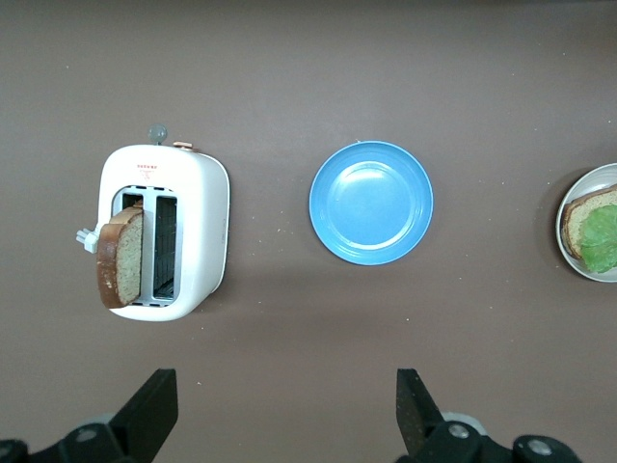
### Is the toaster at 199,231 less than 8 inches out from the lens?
No

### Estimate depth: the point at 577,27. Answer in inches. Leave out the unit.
23.4

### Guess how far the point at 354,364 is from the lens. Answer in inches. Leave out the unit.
25.7

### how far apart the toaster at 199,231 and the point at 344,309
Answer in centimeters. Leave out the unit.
29.4

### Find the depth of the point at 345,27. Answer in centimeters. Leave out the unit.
58.7

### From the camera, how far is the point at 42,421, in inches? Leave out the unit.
25.7

